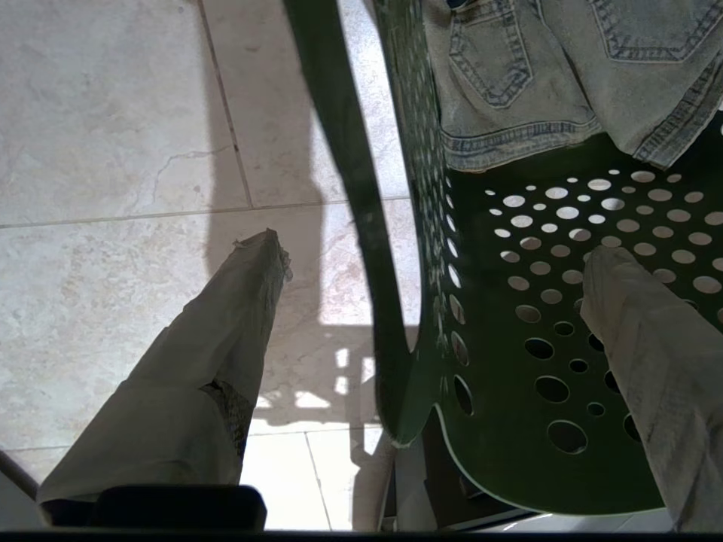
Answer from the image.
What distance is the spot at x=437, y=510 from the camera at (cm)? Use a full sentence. The z-distance from the camera to the spot at x=437, y=510 is 38.3 centimetres.
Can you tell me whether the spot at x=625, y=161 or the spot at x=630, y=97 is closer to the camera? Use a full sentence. Of the spot at x=625, y=161 and the spot at x=630, y=97, the camera is closer to the spot at x=630, y=97.
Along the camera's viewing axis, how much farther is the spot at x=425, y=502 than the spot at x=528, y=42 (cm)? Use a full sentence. The spot at x=425, y=502 is more remote from the camera than the spot at x=528, y=42 by 7.4 centimetres.
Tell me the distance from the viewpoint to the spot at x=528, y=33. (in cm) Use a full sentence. The spot at x=528, y=33 sits 32.7 centimetres from the camera.
